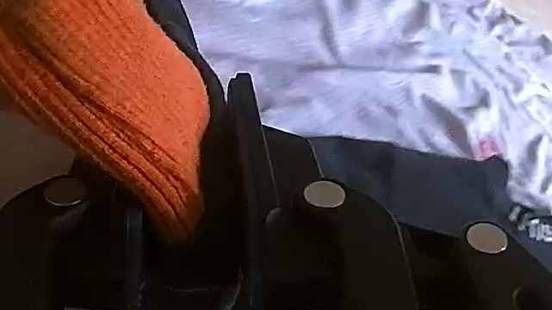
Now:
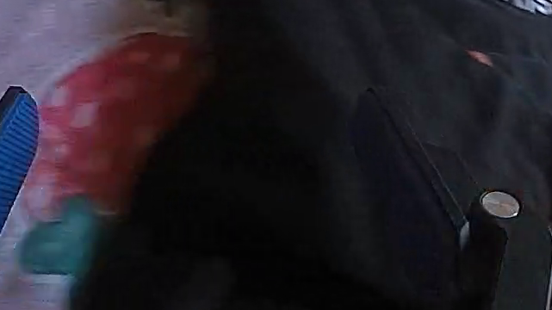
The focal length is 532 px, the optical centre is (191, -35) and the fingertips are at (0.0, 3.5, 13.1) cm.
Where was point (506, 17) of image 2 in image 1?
[524, 245]
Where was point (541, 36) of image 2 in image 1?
[544, 260]
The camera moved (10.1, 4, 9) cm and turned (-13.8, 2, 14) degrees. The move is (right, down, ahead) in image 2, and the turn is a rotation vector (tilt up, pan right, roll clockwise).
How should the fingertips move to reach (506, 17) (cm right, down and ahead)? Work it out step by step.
In image 1: (524, 245)
Lens distortion: too large to triangulate
Estimated depth ≈ 27.4 cm
Right of the camera ≈ 18.6 cm
Down from the camera ≈ 3.1 cm
From the fingertips = (right, down, depth) - fingertips = (18.6, 3.1, 27.4) - (0.0, 3.5, 13.1) = (18.6, -0.4, 14.3) cm
Between the fingers? no
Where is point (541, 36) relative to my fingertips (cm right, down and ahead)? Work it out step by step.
In image 1: (544, 260)
Lens distortion: too large to triangulate
Estimated depth ≈ 27.7 cm
Right of the camera ≈ 21.7 cm
Down from the camera ≈ 4.4 cm
From the fingertips = (right, down, depth) - fingertips = (21.7, 4.4, 27.7) - (0.0, 3.5, 13.1) = (21.7, 0.9, 14.6) cm
Between the fingers? no
